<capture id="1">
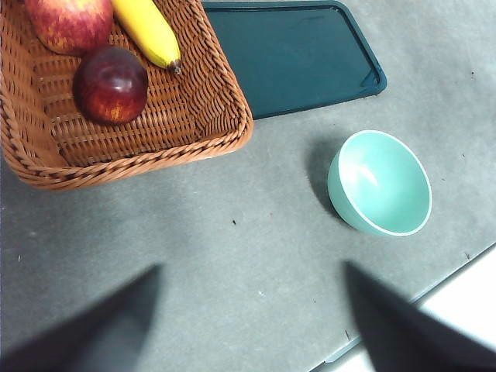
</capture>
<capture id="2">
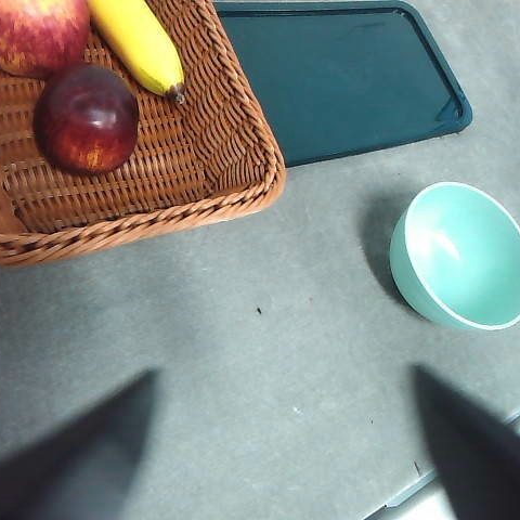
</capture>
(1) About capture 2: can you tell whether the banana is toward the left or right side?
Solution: left
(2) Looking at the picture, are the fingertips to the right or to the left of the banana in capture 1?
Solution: right
